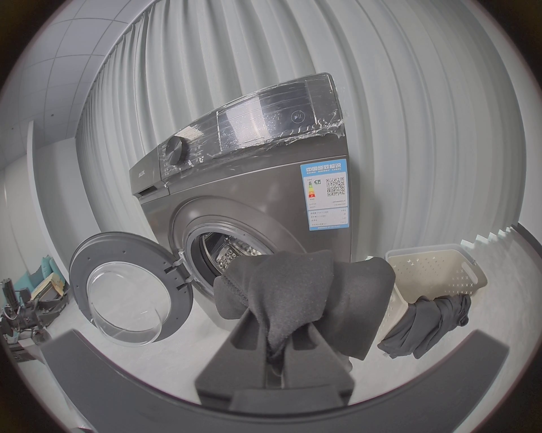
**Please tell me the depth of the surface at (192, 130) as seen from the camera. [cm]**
23.1

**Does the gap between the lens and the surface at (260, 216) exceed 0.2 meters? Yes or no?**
Yes.

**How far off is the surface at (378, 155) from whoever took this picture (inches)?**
24.4

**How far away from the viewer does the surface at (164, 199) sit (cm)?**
32.8

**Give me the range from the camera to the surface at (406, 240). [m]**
0.724

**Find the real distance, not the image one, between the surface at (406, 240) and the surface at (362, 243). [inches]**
12.7

